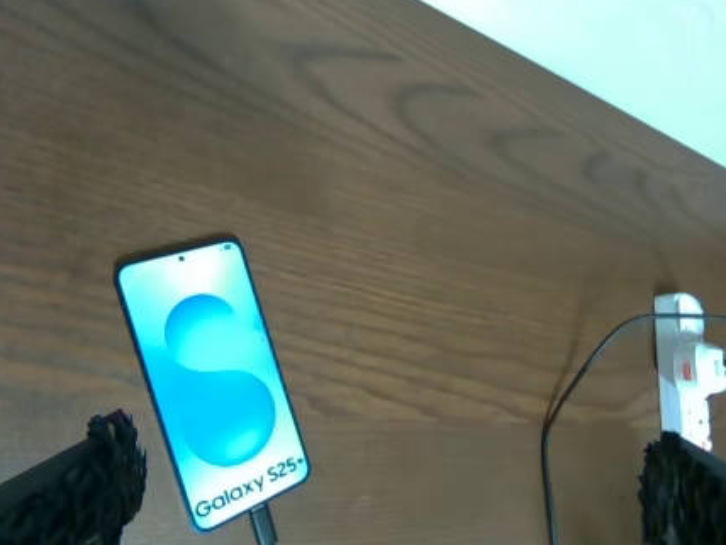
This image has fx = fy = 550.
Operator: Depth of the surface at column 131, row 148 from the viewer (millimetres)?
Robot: 329 millimetres, roughly.
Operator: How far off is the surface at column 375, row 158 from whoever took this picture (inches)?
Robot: It's about 16.6 inches away.
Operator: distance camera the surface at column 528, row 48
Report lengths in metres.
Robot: It's roughly 0.521 metres from the lens.
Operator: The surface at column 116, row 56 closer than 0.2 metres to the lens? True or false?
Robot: false
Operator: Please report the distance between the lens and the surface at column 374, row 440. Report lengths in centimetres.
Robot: Estimated at 38.2 centimetres.
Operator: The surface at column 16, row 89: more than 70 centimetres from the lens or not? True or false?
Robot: false
